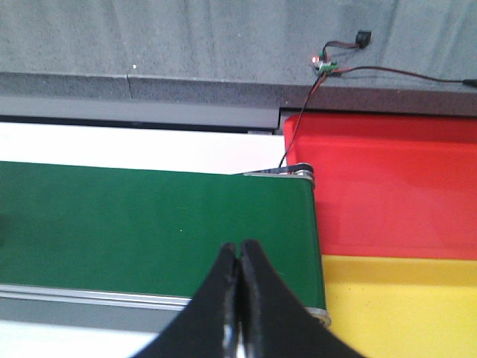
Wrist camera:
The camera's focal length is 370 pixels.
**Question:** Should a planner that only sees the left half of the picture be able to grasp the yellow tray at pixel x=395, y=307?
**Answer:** no

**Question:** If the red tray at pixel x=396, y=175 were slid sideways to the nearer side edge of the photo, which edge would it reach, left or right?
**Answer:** right

